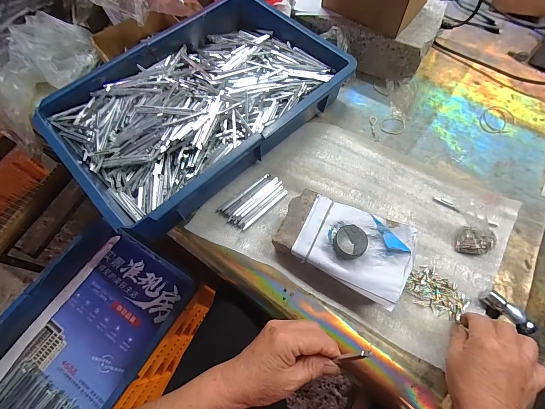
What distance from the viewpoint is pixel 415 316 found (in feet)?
1.20

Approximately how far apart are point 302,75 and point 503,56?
39.0cm

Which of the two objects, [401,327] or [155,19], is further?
[155,19]

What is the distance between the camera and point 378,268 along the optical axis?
1.153 ft

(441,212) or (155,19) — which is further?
(155,19)

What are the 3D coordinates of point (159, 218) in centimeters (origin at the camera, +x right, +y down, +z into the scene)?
(-13.7, 1.6, 35.0)

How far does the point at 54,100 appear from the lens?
0.43m

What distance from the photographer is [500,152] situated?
1.501ft

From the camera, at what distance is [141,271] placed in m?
0.66

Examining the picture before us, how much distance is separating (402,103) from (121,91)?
462 millimetres

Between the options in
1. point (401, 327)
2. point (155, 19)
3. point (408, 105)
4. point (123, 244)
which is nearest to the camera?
point (401, 327)

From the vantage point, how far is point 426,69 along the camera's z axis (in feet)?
1.77

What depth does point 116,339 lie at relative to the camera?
0.60m

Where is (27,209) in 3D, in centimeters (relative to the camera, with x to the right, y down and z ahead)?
(-55.9, 1.1, 66.1)

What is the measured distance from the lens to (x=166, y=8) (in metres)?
0.50

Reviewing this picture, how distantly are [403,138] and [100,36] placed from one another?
55.0 cm

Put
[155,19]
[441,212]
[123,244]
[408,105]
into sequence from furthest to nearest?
[123,244], [155,19], [408,105], [441,212]

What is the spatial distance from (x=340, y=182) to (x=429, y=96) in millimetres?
247

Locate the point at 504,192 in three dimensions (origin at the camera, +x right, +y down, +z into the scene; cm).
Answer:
(35.2, -1.8, 43.5)

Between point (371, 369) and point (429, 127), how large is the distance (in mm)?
382

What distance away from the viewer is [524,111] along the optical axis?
1.592ft

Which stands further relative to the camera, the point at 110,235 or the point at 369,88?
the point at 110,235

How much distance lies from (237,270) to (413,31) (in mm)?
472
